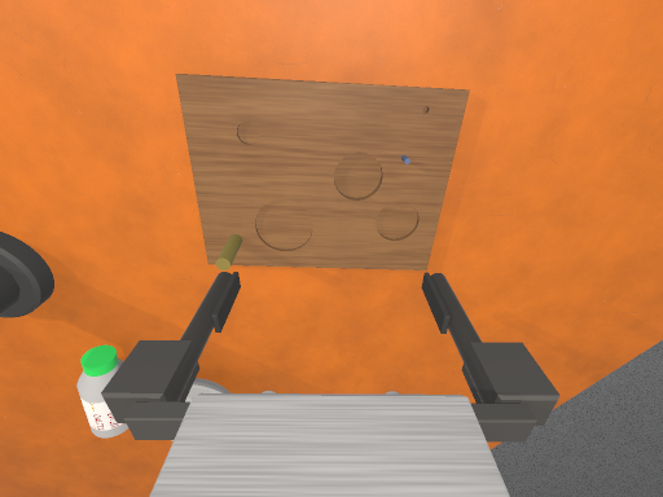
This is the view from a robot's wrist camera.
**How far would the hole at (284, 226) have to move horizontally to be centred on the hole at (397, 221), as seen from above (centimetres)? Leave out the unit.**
10

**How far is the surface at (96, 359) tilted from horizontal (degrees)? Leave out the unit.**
90

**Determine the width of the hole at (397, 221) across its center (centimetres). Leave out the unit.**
4

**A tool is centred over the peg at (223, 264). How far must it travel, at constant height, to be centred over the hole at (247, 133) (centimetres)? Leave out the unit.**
9

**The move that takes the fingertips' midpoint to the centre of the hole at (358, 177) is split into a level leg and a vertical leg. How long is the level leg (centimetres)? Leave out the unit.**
3

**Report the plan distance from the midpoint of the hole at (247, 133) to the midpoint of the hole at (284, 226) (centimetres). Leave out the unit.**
8

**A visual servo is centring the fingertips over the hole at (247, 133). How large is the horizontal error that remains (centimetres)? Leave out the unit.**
8

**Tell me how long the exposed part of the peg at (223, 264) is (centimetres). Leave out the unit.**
4

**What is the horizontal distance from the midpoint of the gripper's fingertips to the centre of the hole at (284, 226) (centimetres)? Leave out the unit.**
4

